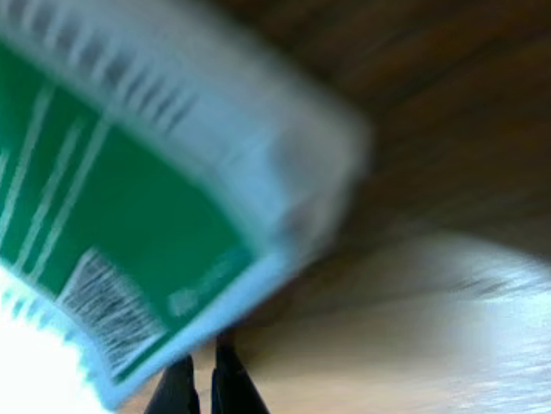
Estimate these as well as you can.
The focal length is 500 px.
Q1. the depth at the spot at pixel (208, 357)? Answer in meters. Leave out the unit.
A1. 0.092

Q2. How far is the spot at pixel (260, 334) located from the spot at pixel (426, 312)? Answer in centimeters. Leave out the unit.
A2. 2.7

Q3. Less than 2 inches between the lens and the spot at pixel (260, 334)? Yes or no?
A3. no

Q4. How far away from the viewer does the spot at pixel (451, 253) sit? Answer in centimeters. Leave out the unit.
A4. 6.8

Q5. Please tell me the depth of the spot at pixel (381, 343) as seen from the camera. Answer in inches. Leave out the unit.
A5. 3.2

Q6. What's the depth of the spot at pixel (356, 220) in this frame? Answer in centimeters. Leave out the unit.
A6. 6.9

